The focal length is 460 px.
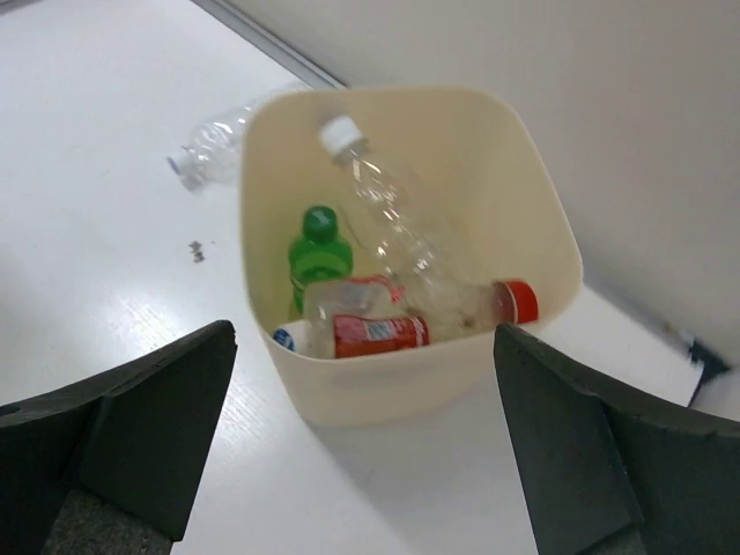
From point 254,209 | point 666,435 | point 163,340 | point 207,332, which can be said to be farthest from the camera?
point 163,340

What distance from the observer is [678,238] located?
1.665 feet

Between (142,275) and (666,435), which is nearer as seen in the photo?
(666,435)

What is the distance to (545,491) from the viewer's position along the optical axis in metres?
0.10

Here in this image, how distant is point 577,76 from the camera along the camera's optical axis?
471mm

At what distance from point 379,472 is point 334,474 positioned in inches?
1.76

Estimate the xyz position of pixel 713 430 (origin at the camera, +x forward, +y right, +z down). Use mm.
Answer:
(62, 46, 22)

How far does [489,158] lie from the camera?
36.9 centimetres

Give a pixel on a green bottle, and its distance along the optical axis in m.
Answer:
(318, 249), 0.407 m

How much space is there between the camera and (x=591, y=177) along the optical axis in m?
0.54

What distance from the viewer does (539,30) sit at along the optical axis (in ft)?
1.53

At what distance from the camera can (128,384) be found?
0.299 feet

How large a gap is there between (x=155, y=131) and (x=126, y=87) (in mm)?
102

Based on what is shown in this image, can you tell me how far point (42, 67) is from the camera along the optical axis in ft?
2.15

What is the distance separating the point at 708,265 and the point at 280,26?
0.71 m

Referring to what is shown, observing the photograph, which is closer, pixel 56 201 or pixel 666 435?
pixel 666 435

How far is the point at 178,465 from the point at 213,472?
14.53 inches

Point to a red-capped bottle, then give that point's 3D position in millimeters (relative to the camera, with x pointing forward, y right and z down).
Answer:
(382, 333), at (255, 1, 33)

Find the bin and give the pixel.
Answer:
(393, 393)

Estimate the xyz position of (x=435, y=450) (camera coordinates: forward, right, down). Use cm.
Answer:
(46.7, 5.7, 18.2)
